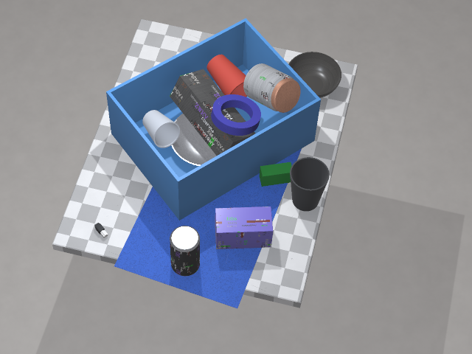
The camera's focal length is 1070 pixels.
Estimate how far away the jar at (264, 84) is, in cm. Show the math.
Actual size ≈ 13.6 cm
Endpoints: (246, 75), (297, 101)
Apparent size = √((297 - 246)² + (101 - 75)²) = 57 px
Distance from the camera = focal length · actual size / apparent size = 1070 · 13.6 / 57 = 255.3 cm
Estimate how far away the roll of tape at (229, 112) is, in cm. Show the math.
Actual size ≈ 11.1 cm
Endpoints: (213, 109), (259, 120)
Apparent size = √((259 - 213)² + (120 - 109)²) = 47 px
Distance from the camera = focal length · actual size / apparent size = 1070 · 11.1 / 47 = 252.7 cm
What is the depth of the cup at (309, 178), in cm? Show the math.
Actual size ≈ 12.8 cm
Endpoints: (309, 157), (309, 210)
Apparent size = 210 - 157 = 53 px
Distance from the camera = focal length · actual size / apparent size = 1070 · 12.8 / 53 = 258.4 cm
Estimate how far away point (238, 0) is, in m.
3.924
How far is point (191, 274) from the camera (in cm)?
240.9
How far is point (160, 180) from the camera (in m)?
2.458
